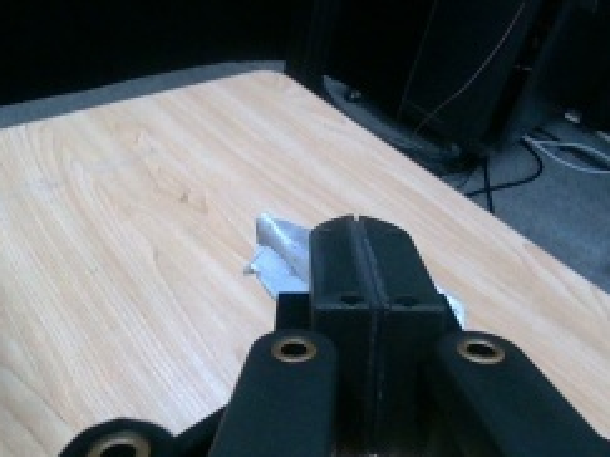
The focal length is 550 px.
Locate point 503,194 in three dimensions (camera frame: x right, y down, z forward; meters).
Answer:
(0.584, -0.099, 1.613)

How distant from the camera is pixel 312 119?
51.6 centimetres

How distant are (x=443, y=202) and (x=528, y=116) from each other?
1.301m

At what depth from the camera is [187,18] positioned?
1152 mm

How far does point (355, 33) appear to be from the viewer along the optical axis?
64.10 inches

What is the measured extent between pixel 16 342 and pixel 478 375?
0.279 meters

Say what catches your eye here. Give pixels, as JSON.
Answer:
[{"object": "small silvery packet", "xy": [277, 249]}]

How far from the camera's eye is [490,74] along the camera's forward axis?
1.381m

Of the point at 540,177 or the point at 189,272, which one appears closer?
the point at 189,272

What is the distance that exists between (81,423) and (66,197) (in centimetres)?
17.4

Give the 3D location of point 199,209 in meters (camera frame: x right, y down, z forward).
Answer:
(-0.075, -0.013, 0.389)

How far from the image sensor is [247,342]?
12.12 inches

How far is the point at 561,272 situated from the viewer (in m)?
0.403

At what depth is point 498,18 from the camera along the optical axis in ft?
4.255

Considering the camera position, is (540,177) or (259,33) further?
(540,177)

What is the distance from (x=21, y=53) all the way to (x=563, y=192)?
149.6cm

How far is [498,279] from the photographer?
0.387m

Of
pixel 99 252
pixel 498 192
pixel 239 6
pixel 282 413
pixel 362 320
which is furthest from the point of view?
pixel 498 192
